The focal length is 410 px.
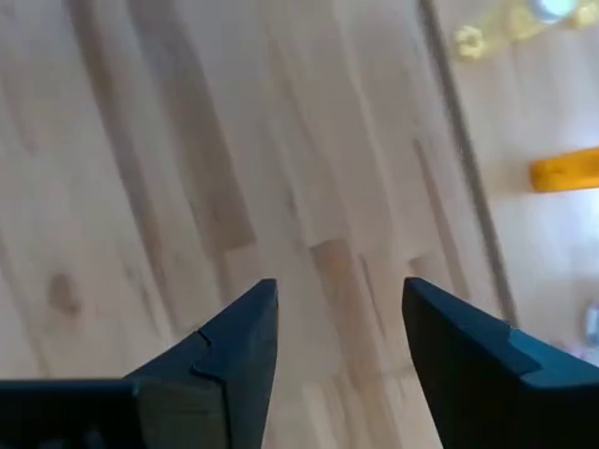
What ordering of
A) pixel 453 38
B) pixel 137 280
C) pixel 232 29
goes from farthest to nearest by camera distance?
pixel 232 29 > pixel 137 280 > pixel 453 38

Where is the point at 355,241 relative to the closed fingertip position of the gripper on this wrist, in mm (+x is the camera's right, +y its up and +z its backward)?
(39, 3, -271)

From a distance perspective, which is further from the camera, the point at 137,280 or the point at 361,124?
the point at 361,124

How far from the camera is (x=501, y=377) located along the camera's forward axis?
6.1 centimetres

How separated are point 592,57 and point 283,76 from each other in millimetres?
236

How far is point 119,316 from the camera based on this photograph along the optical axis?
0.32 metres

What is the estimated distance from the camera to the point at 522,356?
63 millimetres

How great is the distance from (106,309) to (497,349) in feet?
1.02

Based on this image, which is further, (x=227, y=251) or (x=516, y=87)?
(x=227, y=251)

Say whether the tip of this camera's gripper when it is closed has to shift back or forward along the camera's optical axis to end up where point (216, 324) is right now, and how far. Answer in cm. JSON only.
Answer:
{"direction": "back", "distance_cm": 3.2}

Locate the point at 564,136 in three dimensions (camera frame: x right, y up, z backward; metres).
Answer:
(0.181, 0.060, -0.269)

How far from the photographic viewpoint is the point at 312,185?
368 mm

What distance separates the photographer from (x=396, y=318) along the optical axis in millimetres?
392

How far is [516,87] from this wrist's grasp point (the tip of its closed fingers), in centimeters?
22.1

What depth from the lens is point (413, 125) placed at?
15.81 inches

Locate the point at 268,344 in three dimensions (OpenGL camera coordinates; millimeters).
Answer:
(-7, -27, -90)

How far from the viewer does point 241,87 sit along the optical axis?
0.35 meters

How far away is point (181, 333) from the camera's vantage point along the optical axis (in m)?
0.33

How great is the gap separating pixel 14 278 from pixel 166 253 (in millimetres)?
107

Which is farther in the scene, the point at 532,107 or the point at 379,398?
the point at 379,398

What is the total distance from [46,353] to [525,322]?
13.24 inches

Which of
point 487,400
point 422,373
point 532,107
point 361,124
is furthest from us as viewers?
point 361,124

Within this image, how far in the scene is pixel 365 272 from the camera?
0.38 meters

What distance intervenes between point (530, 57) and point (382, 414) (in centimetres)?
32.7

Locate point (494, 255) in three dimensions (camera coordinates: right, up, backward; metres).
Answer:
(0.123, -0.019, -0.250)

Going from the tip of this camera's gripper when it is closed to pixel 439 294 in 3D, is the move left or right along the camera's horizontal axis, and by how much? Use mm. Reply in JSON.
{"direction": "right", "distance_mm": 19}
